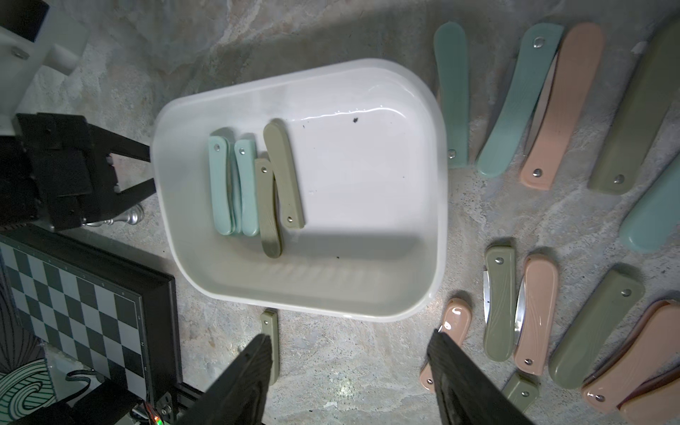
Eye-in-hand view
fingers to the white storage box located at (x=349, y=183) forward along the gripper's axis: 14.6 cm
